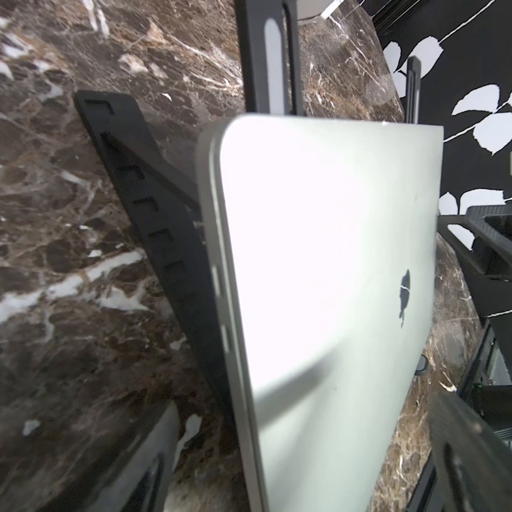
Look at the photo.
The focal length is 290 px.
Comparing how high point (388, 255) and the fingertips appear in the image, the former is higher.
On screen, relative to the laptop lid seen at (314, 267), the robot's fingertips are lower.
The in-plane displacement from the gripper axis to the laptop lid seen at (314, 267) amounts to 1 cm to the right and 4 cm up.
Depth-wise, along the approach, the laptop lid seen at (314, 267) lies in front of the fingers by 2 cm.
